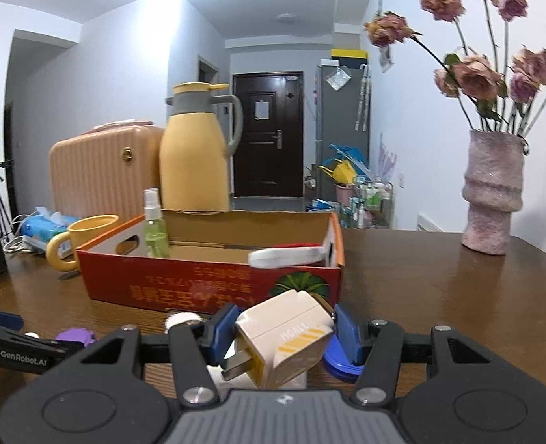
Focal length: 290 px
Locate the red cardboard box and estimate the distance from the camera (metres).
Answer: 207,291, 0.3 m
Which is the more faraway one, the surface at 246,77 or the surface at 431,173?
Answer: the surface at 246,77
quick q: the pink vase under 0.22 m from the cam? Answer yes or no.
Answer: no
